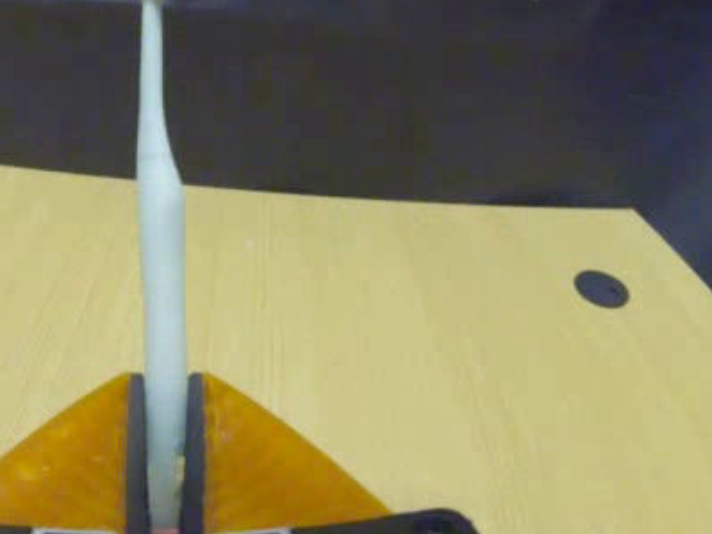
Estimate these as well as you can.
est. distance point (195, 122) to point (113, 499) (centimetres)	43.0
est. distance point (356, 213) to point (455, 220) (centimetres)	9.6
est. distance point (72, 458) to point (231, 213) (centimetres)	38.7
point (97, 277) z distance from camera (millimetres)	367
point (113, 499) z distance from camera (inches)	3.6
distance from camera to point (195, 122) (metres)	0.464
